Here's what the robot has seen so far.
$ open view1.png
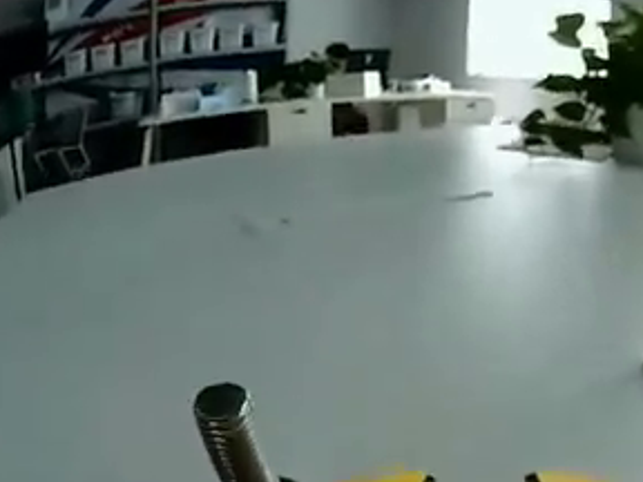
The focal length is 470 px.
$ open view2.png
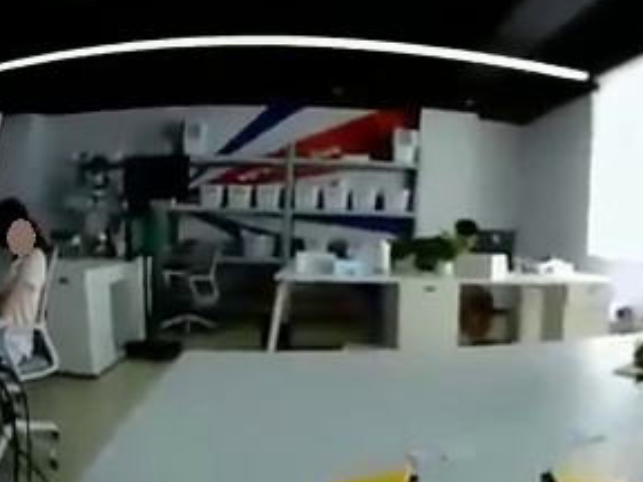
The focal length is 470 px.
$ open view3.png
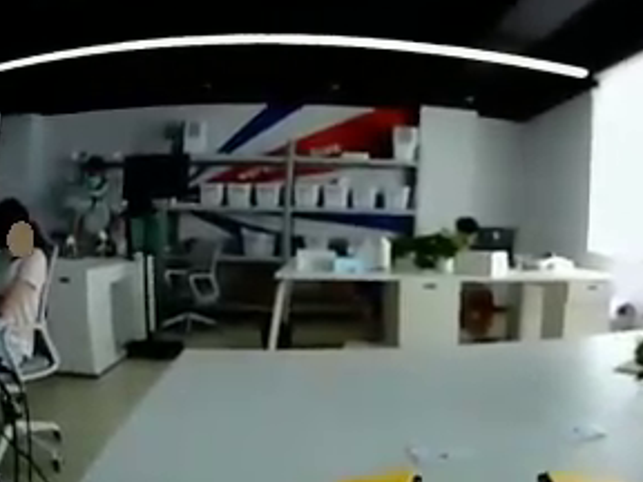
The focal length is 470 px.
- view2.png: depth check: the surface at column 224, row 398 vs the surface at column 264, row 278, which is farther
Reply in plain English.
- That's the surface at column 264, row 278.
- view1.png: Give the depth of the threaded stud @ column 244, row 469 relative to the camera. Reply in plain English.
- Estimated at 127 mm.
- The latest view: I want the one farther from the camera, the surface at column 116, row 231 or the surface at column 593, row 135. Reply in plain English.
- My answer is the surface at column 116, row 231.
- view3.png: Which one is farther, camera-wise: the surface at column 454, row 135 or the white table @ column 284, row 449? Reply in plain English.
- The surface at column 454, row 135 is the more distant one.
